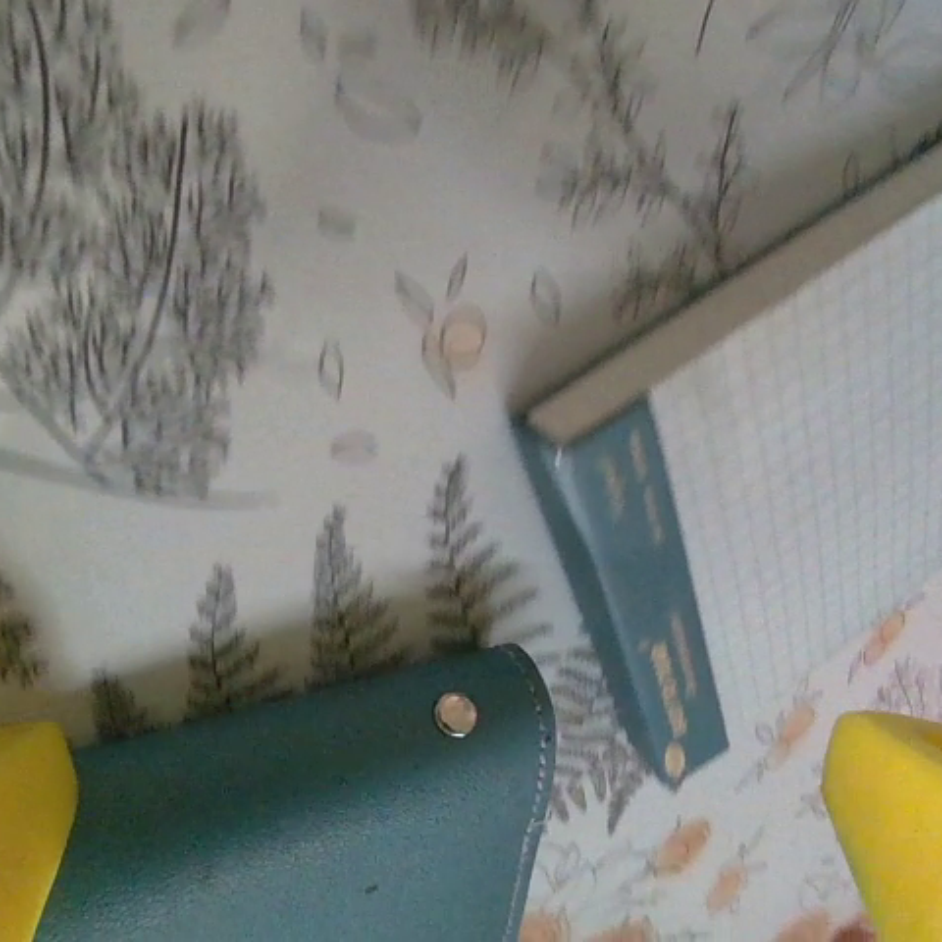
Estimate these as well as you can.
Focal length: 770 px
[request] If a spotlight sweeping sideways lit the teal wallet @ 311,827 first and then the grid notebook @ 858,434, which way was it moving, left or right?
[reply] right
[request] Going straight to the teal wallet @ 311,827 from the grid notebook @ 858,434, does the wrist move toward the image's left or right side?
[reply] left
